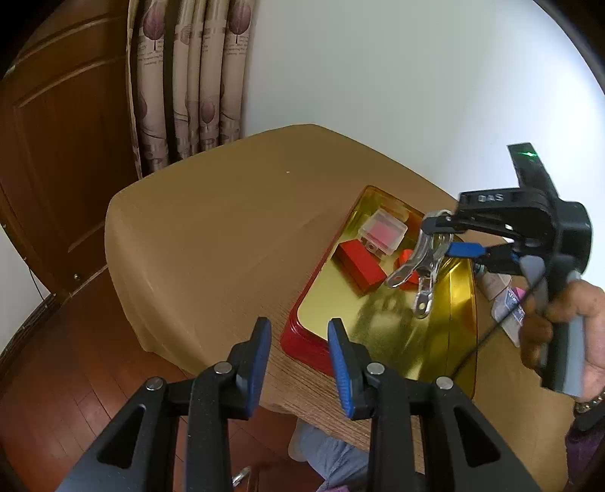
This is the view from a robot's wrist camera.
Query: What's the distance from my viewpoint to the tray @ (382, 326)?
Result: 23.5 centimetres
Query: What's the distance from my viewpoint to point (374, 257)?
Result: 29.7 centimetres
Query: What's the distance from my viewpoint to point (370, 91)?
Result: 48.1 centimetres
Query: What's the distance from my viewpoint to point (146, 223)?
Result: 25.8 centimetres
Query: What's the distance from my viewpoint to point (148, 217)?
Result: 26.5 centimetres
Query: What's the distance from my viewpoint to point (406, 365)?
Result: 20.7 centimetres
